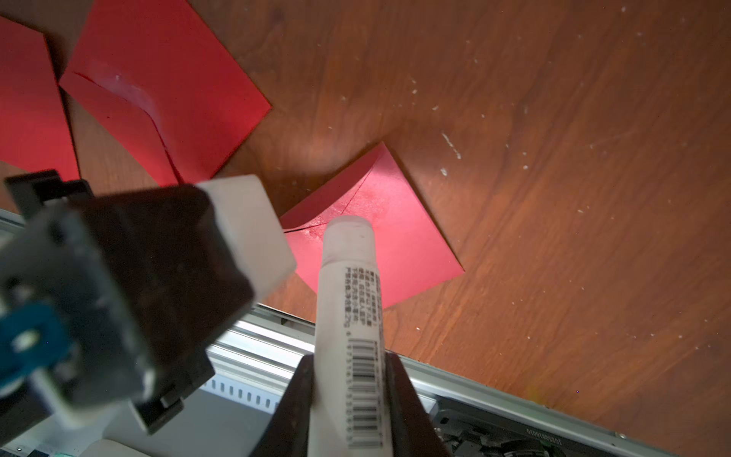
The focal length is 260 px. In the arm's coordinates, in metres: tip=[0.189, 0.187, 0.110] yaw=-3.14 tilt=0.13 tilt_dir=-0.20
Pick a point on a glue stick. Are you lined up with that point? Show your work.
Glue stick: at (351, 277)
Spot straight below the gripper: (372, 237)
Offset right in the picture ~ -0.003 m
Offset up in the picture ~ 0.030 m (as if seen from straight overhead; perspective puts the point's pixel below the landing spot)
Picture right, in the arm's axes = (cos(yaw), sin(yaw)) = (cos(-3.14), sin(-3.14)) = (-1.000, -0.002)
Picture up, in the arm's axes = (-sin(yaw), cos(yaw)) = (0.002, -1.000)
Move = offset right * picture right + offset up * picture up = -0.003 * (-1.000, -0.002) + 0.030 * (0.002, -1.000) = (0.003, -0.030) m
Goal = tip + move = (0.189, 0.187) + (0.003, -0.030) = (0.192, 0.157) m
Length of the move = sqrt(0.003**2 + (-0.030)**2) = 0.030 m
Lined up (within 0.02 m)? 0.030 >= 0.02, so no
